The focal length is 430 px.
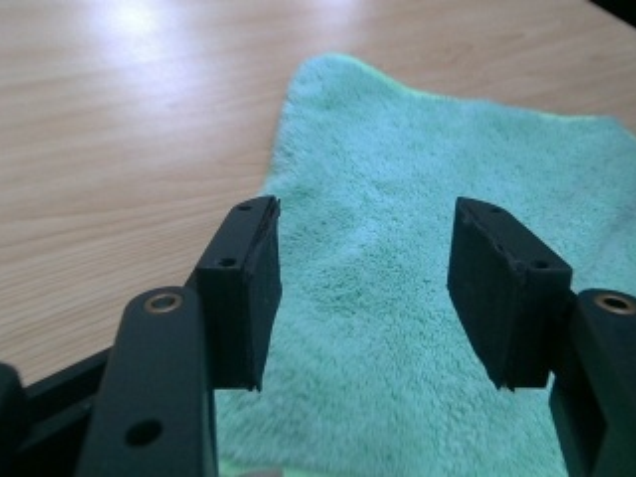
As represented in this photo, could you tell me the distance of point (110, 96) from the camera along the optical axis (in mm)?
254

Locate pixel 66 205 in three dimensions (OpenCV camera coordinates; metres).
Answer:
(-0.116, -0.015, 0.204)

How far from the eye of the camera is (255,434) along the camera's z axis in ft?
0.508

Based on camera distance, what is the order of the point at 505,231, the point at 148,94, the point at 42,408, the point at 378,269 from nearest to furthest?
the point at 42,408 → the point at 505,231 → the point at 378,269 → the point at 148,94

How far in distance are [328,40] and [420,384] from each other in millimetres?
264

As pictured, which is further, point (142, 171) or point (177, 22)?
point (177, 22)

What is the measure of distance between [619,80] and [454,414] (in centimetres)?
35.2

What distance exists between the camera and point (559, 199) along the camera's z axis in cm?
25.5

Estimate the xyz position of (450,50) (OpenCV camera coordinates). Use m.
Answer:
(0.109, -0.154, 0.349)

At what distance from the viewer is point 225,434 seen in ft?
0.504

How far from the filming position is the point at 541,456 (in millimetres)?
162

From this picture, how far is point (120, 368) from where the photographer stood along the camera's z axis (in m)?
0.060

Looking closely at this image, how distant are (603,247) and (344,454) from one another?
7.34 inches

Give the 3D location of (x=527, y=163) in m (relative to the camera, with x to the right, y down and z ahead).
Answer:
(0.135, -0.048, 0.271)

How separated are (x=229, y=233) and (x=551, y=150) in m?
0.270

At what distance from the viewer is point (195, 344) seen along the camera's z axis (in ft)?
0.210

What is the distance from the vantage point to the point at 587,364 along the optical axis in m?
0.064

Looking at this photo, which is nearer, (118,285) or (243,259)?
(243,259)

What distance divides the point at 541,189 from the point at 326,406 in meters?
0.189

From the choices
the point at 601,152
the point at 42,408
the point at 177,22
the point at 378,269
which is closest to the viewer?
the point at 42,408

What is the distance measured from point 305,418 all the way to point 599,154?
27.0 centimetres

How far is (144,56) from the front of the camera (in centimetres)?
28.3

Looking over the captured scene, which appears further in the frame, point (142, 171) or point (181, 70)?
point (181, 70)
